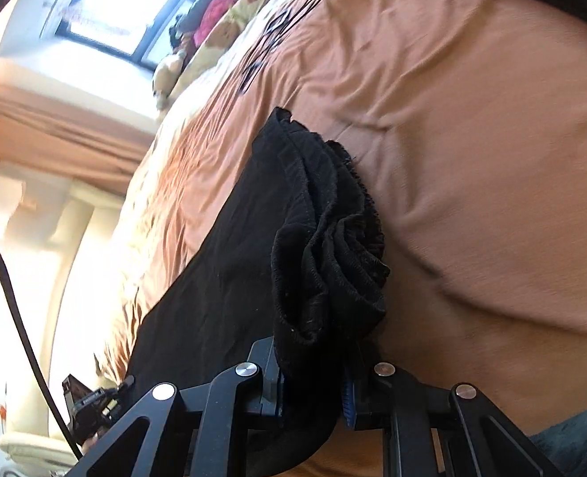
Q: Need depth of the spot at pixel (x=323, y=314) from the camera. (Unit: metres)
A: Roughly 0.084 metres.
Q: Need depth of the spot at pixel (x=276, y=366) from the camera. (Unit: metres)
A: Roughly 0.084 metres.
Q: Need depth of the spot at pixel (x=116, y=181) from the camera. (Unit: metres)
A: Roughly 1.607 metres.
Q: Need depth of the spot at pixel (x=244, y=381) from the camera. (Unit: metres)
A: Roughly 0.073 metres.
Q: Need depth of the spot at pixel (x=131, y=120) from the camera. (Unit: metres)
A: Roughly 1.395 metres.
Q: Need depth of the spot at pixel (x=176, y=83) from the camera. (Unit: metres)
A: Roughly 1.226 metres.
